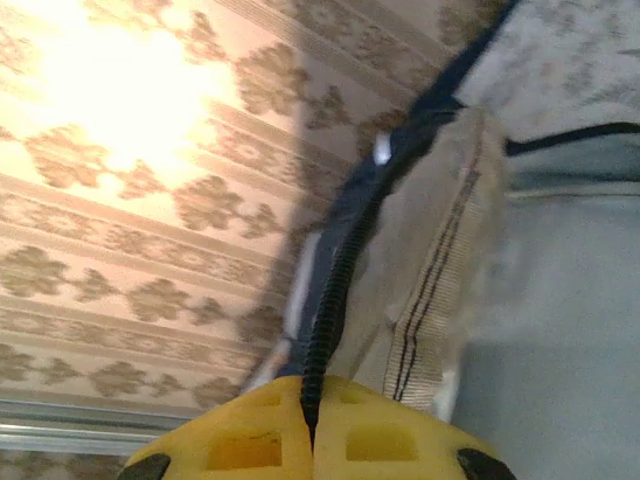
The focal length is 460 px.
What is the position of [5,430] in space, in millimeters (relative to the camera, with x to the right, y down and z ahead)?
(-375, 227, 527)

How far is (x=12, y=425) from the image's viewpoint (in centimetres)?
52.9

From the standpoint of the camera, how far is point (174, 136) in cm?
41.7

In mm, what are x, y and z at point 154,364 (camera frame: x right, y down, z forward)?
(-214, 162, 583)

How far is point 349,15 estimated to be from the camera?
397mm

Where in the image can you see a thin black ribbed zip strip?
(336, 292)

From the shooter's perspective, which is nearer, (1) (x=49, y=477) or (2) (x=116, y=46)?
(2) (x=116, y=46)

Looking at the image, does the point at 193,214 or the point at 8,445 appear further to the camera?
the point at 8,445

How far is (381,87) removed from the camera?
1.455ft

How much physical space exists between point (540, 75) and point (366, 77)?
5.94 inches

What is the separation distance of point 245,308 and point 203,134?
235mm

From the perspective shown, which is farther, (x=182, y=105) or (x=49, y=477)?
(x=49, y=477)

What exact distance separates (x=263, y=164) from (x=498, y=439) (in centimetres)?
32.2

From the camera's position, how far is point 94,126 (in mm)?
392

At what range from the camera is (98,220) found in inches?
17.51

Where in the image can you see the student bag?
(582,339)

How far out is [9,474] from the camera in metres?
0.513

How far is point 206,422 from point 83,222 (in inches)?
16.97

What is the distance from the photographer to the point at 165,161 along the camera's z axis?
42.9 cm
